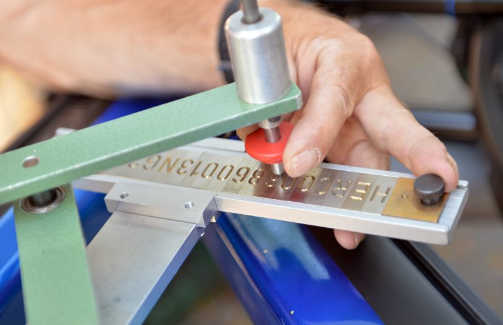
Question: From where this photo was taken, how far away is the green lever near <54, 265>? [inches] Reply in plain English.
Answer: I'd estimate 19.0in.

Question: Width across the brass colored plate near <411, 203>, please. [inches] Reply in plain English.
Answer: I'd say 1.1in.

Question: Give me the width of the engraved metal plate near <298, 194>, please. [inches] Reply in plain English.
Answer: Around 1.1in across.

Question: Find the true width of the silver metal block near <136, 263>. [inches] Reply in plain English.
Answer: Something like 1.8in.

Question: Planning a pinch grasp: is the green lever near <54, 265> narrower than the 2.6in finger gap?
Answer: Yes

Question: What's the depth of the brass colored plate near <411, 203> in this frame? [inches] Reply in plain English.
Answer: Looks like 20.0in.

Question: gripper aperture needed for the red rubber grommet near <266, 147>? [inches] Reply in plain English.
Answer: Approximately 1.1in.

